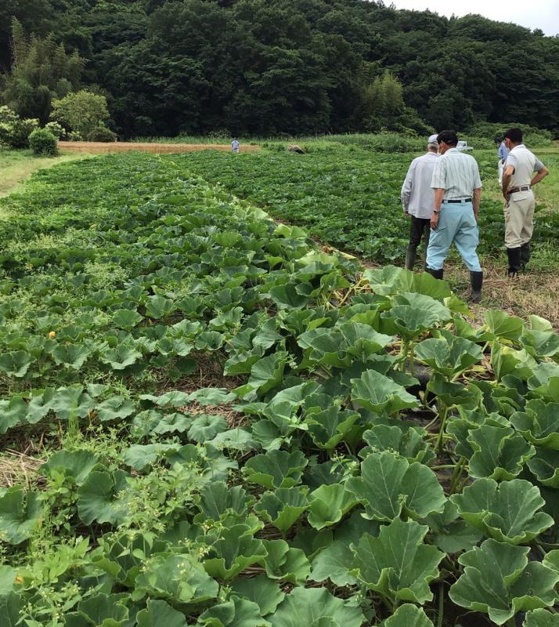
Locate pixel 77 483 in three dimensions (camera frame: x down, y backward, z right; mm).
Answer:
(745, -2104, -882)

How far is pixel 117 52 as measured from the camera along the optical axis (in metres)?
52.8

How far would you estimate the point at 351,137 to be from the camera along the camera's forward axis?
38625 millimetres

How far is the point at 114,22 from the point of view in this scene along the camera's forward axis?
6056cm

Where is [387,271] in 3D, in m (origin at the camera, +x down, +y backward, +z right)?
(-0.30, -3.48, 0.79)

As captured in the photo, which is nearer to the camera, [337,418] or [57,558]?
[57,558]

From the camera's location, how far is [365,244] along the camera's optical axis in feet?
23.1

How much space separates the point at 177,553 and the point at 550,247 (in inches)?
284

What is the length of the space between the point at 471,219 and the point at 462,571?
415cm

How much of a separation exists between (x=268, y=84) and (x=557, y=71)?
133 ft

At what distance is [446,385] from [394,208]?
7575 mm

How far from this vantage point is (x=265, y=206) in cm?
1080

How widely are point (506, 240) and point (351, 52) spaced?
204 feet

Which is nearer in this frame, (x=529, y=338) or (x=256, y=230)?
(x=529, y=338)

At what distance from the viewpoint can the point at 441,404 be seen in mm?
2518

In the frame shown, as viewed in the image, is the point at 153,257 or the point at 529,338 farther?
the point at 153,257

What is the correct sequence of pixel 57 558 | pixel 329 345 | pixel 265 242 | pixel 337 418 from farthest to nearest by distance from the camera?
pixel 265 242, pixel 329 345, pixel 337 418, pixel 57 558

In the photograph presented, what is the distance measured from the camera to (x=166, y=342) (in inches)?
133

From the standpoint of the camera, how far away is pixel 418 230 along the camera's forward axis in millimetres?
6113

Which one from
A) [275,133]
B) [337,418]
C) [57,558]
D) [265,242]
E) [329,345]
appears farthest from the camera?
[275,133]

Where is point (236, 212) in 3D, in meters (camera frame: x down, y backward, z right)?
(-1.63, -7.75, -0.70)

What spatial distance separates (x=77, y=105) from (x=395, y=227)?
3758cm

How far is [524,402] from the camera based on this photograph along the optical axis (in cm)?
235
